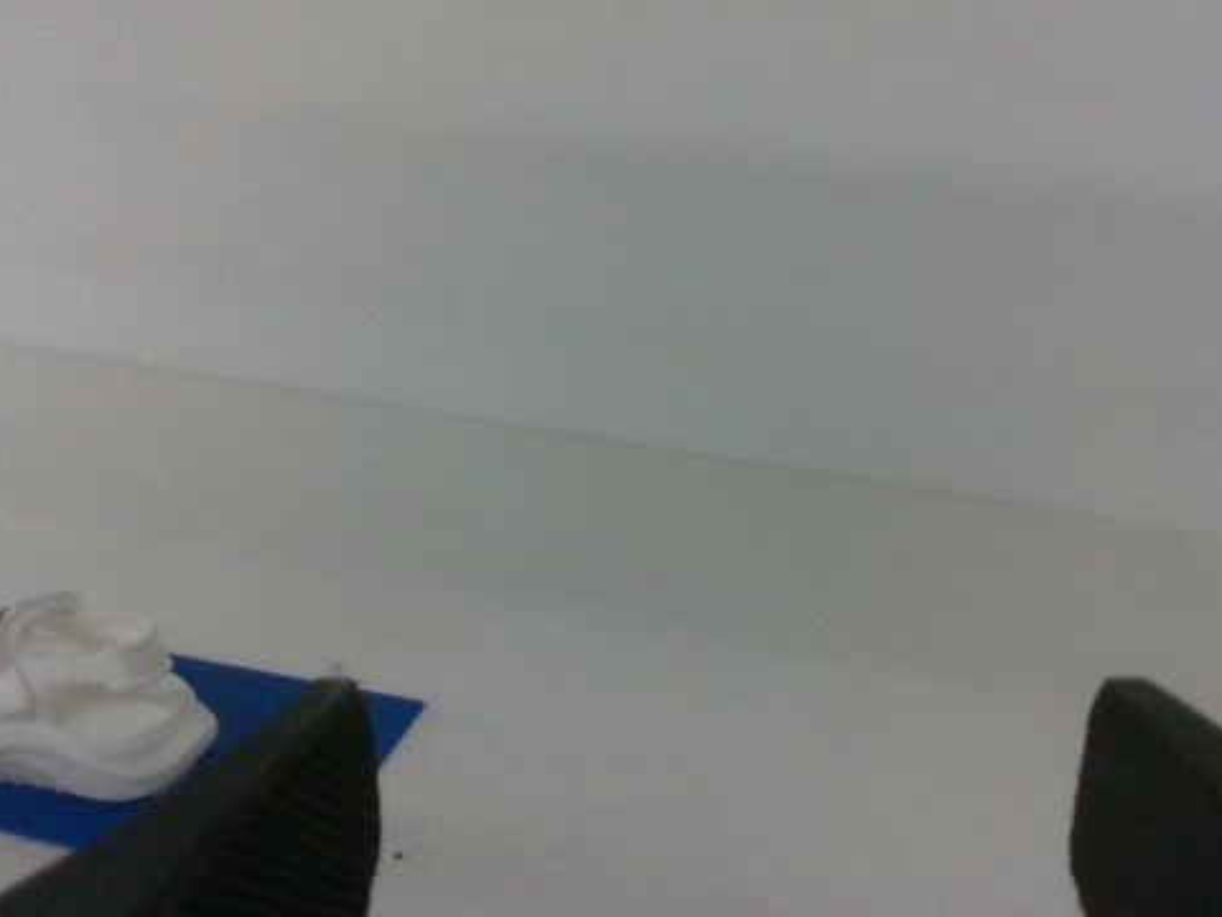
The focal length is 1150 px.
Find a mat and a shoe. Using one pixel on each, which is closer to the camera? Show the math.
Mat: pixel (240, 694), depth ≈ 43.0 cm
Shoe: pixel (26, 699), depth ≈ 36.6 cm
Compare the depths: 36.6 < 43.0
Closer to the camera: shoe
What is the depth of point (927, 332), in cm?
61.1
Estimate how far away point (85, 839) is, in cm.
35.9
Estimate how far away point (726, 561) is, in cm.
55.5
